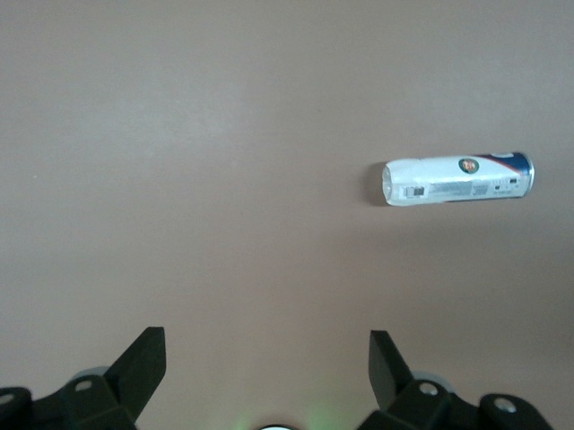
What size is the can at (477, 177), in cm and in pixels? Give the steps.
Physical size ≈ 22.8 cm
Opposite edges: (382, 183), (534, 174)
Apparent size = √((534 − 382)² + (183 − 174)²) = 152 px
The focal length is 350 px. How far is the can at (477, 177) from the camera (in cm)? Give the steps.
Depth = focal length × physical size / apparent size = 350 × 22.8 / 152 = 52.5 cm
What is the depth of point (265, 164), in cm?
59.4
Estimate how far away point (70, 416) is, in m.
0.09
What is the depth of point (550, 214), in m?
0.60
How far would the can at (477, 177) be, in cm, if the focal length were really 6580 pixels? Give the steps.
Depth = focal length × physical size / apparent size = 6580 × 22.8 / 152 = 987.0 cm
